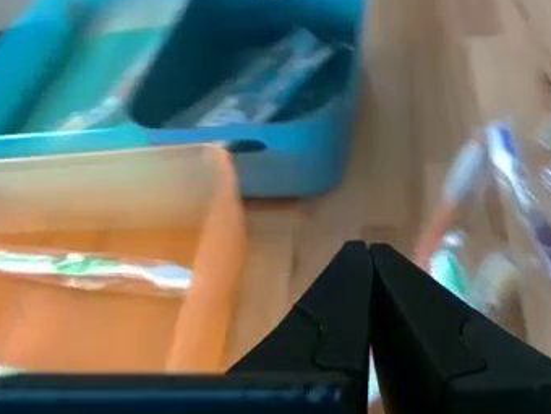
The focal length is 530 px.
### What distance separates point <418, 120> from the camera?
15.0 in.

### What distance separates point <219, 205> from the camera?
11.3 in.

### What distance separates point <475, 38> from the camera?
16.7 in.

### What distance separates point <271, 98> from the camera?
15.0 in.

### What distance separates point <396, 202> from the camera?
13.3 in.

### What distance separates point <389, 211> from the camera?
13.1 in.

